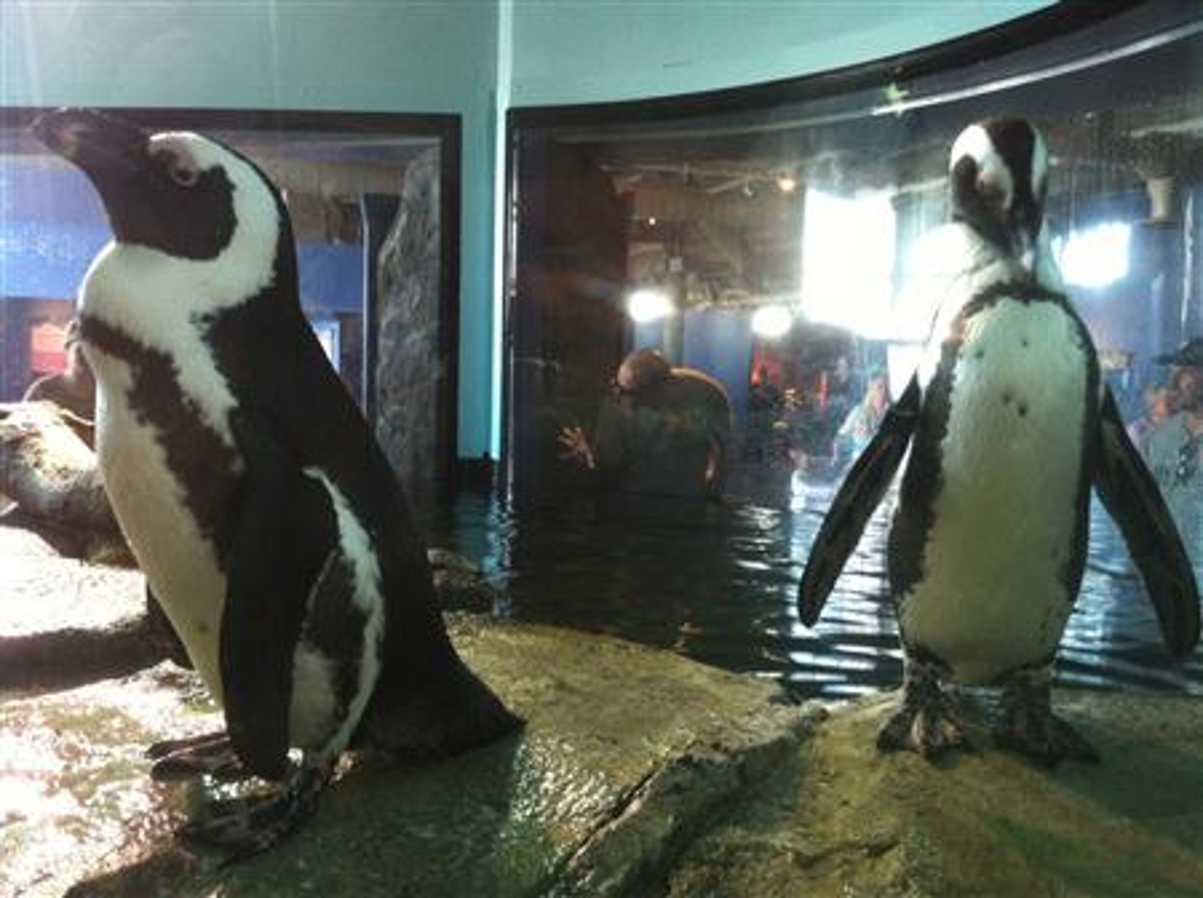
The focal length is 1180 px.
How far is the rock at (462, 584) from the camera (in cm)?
321.3
